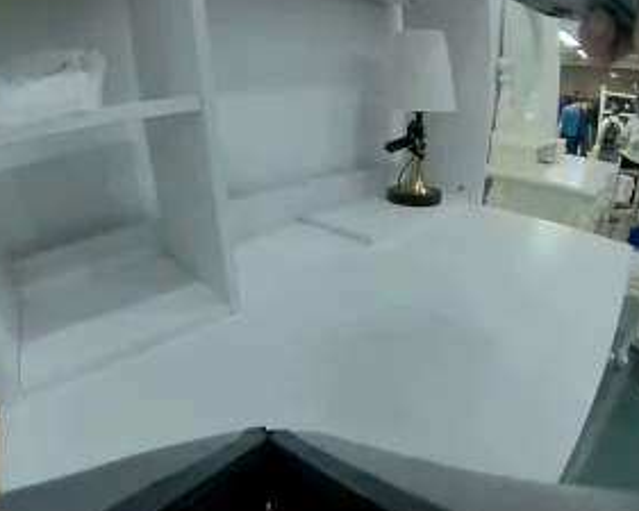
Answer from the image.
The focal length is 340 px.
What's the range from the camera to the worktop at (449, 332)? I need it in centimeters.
40.4 centimeters.
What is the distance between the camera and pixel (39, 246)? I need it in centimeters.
45.0 centimeters.
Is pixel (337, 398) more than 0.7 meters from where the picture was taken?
No.
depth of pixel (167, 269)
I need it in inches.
21.0 inches.
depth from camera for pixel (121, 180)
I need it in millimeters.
521 millimeters.
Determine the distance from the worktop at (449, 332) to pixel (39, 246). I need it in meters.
0.621 meters.
